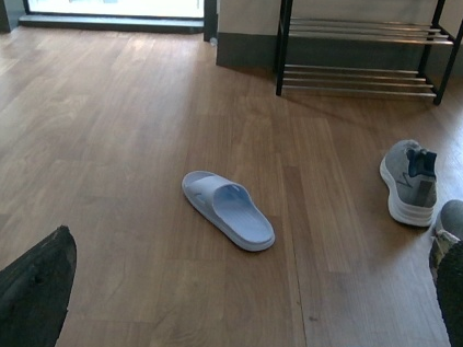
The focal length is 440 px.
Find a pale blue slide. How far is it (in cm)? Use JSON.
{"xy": [223, 201], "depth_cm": 82.0}
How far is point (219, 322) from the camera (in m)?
0.66
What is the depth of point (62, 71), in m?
1.46
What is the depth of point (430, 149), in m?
1.08
